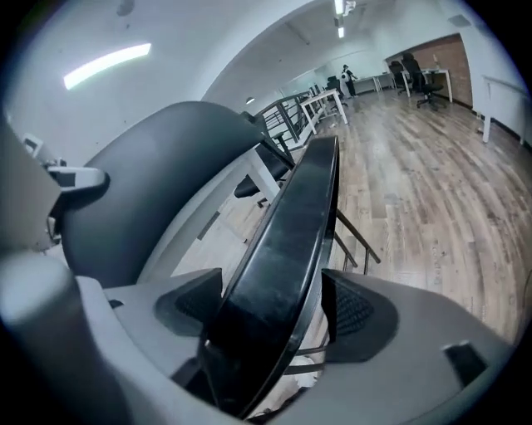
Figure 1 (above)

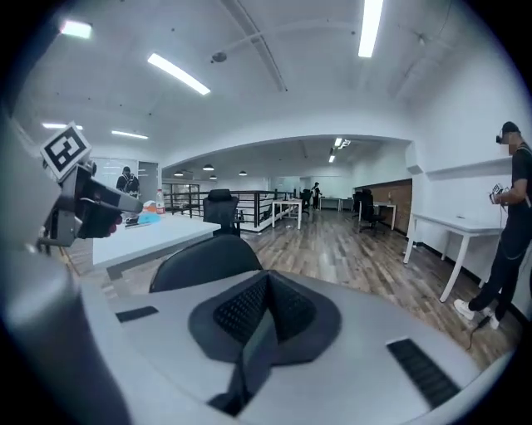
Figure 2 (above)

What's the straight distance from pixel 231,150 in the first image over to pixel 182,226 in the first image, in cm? 20.4
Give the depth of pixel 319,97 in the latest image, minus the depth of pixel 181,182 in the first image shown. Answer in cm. 191.6
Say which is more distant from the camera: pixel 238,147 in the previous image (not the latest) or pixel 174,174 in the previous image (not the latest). pixel 238,147 in the previous image (not the latest)
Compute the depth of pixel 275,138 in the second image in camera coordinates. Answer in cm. 265.2
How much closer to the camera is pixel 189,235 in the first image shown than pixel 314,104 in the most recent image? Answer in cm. 196.5
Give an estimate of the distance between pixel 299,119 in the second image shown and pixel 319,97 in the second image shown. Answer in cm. 70.4
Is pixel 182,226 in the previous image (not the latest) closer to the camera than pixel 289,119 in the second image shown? Yes
